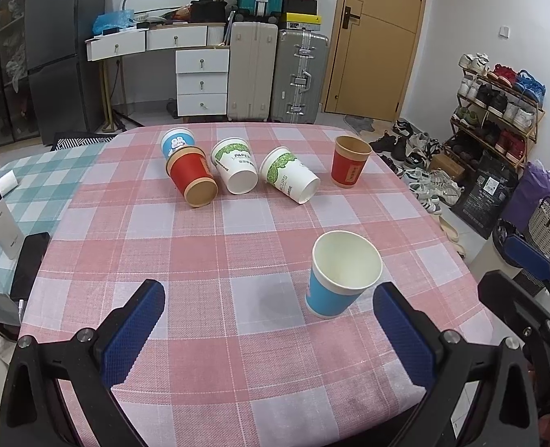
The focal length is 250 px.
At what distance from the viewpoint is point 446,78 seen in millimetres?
1961

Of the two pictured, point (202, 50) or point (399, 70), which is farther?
point (399, 70)

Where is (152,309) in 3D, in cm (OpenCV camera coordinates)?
(-5.5, 4.0, 10.0)

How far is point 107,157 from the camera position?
48.2 centimetres

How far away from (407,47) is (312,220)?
310.7cm

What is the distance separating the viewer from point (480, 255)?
0.870m

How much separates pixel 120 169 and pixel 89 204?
118 millimetres

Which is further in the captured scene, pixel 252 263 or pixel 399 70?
pixel 399 70

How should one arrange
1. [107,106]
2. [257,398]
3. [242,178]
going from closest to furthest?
[257,398] < [242,178] < [107,106]

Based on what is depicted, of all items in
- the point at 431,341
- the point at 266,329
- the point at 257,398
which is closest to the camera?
the point at 431,341

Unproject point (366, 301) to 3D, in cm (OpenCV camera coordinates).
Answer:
(11.9, 10.1, 30.0)

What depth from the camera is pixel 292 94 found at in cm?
168.0

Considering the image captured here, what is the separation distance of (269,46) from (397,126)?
5.791 ft

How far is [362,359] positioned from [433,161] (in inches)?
73.62

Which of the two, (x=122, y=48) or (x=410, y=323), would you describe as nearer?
(x=410, y=323)

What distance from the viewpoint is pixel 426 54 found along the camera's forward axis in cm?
213.7

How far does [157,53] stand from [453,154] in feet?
8.891

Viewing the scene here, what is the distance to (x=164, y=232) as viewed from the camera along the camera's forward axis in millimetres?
346

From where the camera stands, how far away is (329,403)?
0.204 metres

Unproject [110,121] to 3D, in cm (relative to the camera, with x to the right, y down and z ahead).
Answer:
(-145.7, -89.0, 172.8)

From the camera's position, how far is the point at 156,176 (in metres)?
0.445

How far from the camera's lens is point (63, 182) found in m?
0.539

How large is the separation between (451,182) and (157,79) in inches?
102.04
